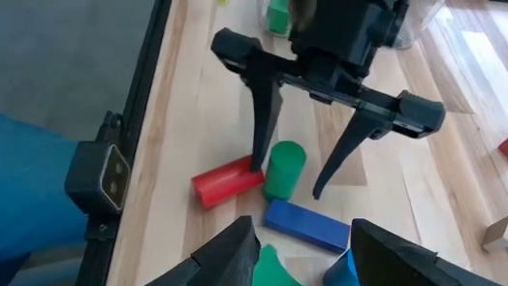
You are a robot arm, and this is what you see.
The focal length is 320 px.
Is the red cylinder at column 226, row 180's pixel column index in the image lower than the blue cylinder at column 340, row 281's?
Yes.
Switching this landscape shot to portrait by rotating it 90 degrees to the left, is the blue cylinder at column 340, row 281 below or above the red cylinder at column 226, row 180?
Above.
